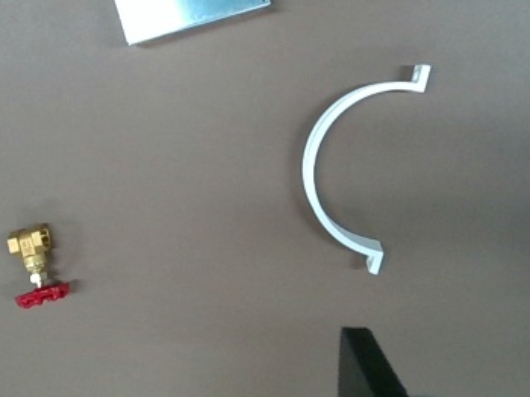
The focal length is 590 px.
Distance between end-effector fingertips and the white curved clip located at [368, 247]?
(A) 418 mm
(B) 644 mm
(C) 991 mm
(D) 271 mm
(A)
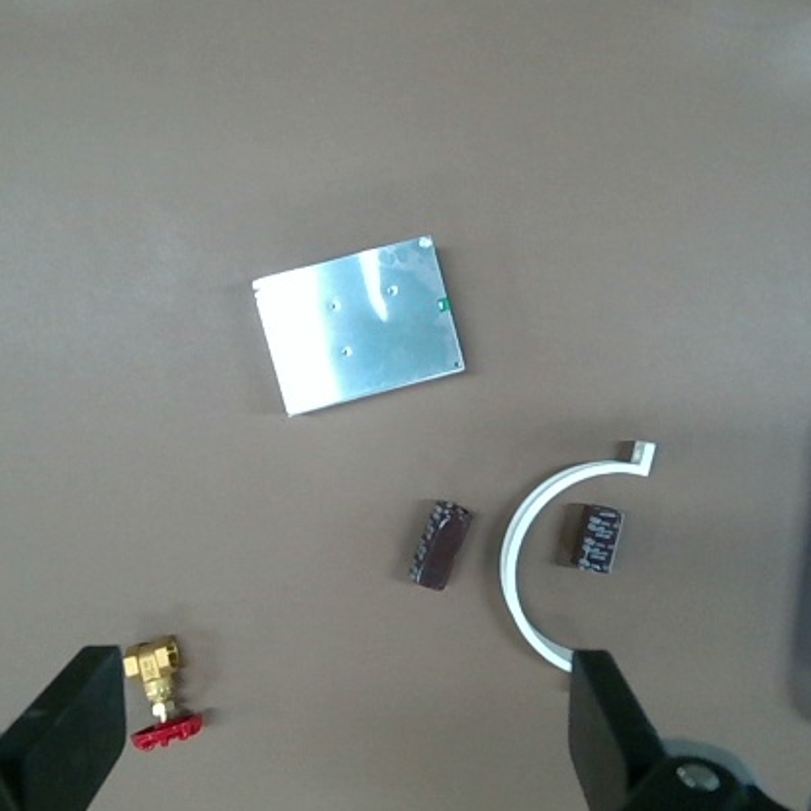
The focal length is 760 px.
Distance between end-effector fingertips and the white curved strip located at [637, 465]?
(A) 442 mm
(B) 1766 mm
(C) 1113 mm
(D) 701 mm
(A)
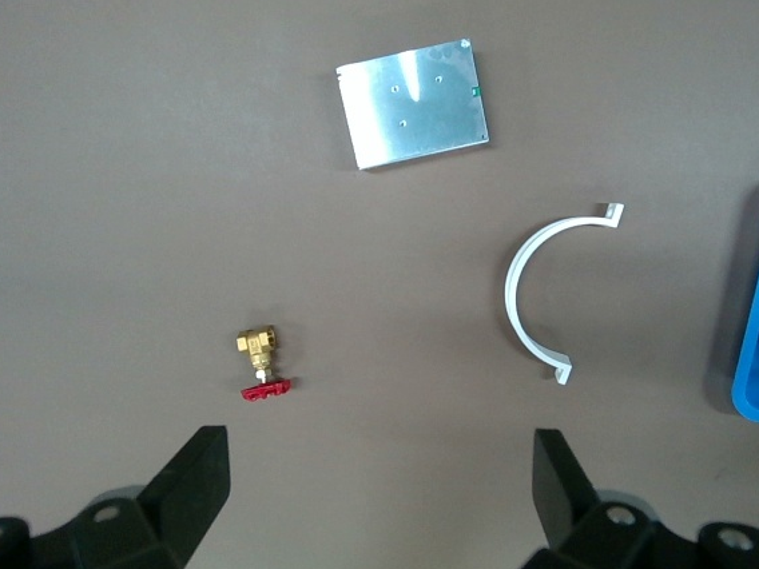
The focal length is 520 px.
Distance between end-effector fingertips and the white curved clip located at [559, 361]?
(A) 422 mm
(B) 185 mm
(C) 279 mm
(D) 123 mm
(A)
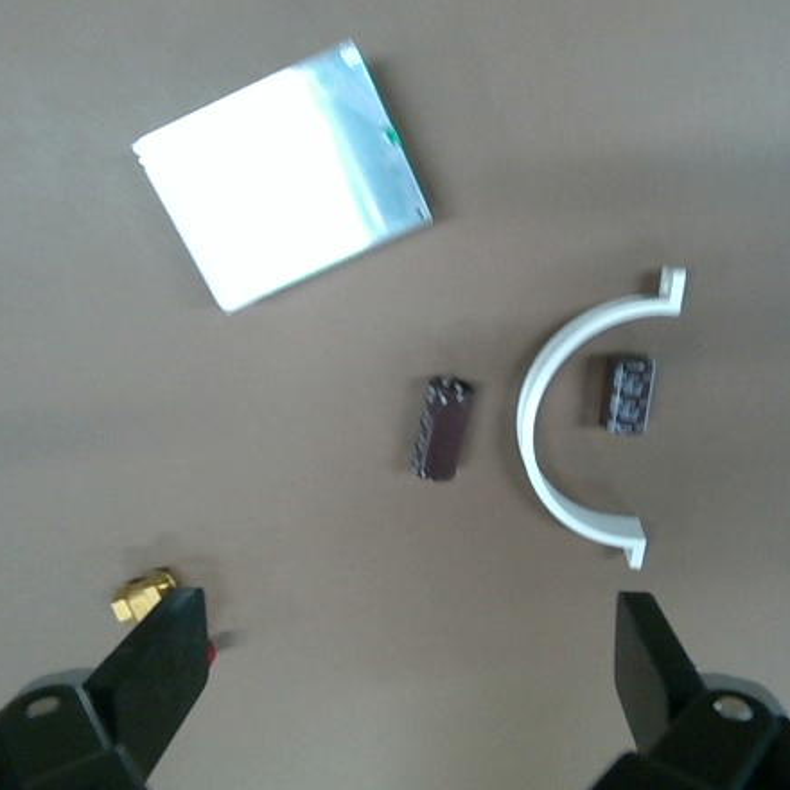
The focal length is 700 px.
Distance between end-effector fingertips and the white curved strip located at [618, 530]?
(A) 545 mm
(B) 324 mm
(B)
